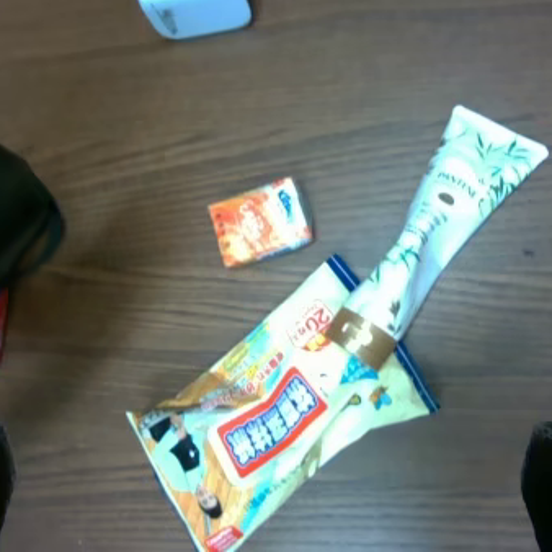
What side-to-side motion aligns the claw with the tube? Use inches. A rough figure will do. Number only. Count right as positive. 5
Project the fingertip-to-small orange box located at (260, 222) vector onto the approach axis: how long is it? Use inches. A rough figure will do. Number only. 13
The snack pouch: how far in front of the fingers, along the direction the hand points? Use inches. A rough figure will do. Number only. 9
